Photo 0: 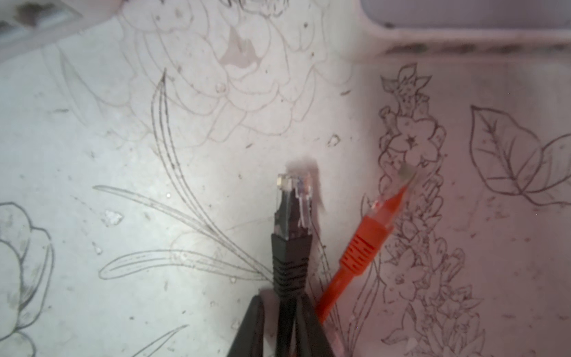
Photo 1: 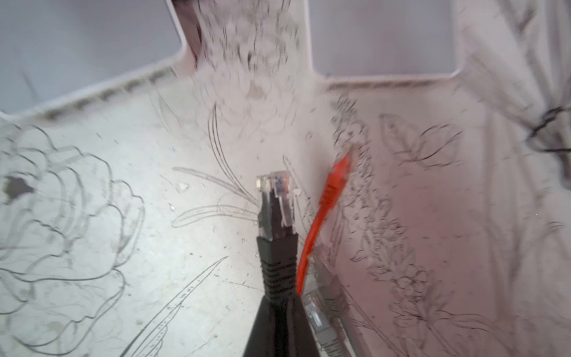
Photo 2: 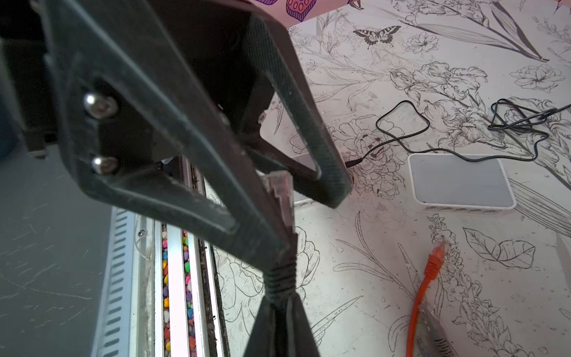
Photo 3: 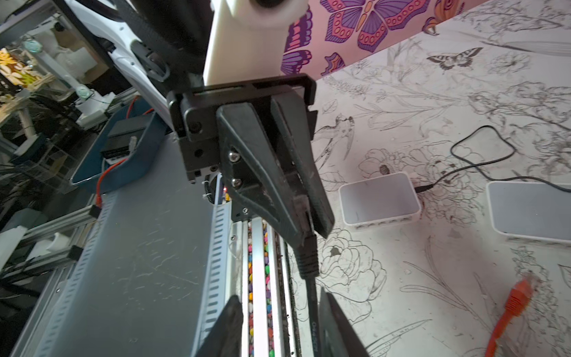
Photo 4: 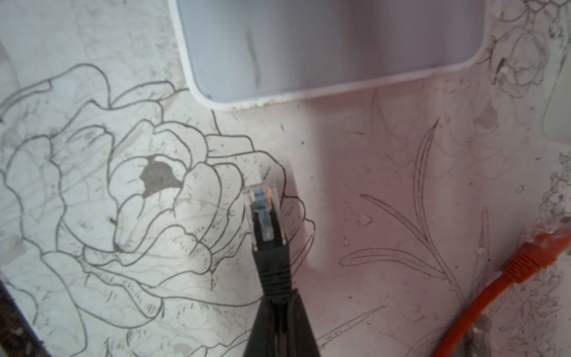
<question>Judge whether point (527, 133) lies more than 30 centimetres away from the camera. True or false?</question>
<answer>False</answer>
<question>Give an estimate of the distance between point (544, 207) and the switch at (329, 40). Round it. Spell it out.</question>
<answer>Fifteen centimetres</answer>
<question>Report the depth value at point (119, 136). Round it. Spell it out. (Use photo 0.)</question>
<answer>Eight centimetres</answer>
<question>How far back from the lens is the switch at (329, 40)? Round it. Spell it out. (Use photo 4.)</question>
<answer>Nine centimetres</answer>
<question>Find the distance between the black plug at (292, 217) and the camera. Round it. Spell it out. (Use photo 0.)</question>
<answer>Eight centimetres</answer>
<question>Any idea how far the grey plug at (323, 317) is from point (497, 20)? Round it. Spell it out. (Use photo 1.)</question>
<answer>Twenty-five centimetres</answer>
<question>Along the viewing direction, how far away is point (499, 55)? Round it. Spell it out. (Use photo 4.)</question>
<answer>Eleven centimetres</answer>
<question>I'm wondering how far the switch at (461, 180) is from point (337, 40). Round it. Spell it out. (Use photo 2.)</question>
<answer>Thirty-five centimetres</answer>
